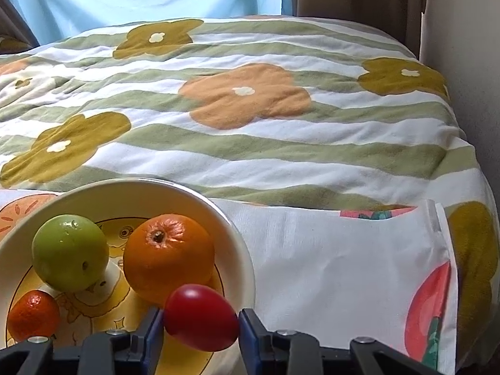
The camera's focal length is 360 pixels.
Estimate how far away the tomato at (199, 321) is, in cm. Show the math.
Actual size: about 2.4 cm
Edge pixels: (185, 344), (218, 293)
Size in the image = sqrt((218 - 185)^2 + (344 - 293)^2) = 61 px
Distance from the camera = focal length * actual size / size in the image = 360 * 2.4 / 61 = 14.2 cm
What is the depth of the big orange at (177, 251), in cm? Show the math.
Actual size: about 5.9 cm
Edge pixels: (126, 278), (209, 235)
Size in the image = sqrt((209 - 126)^2 + (278 - 235)^2) = 93 px
Distance from the camera = focal length * actual size / size in the image = 360 * 5.9 / 93 = 22.8 cm
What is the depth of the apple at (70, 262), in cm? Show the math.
Actual size: about 5.3 cm
Edge pixels: (70, 214), (70, 292)
Size in the image = 292 - 214 = 78 px
Distance from the camera = focal length * actual size / size in the image = 360 * 5.3 / 78 = 24.5 cm
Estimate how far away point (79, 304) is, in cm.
24.4
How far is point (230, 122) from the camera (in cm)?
67.8
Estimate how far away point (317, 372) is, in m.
0.075
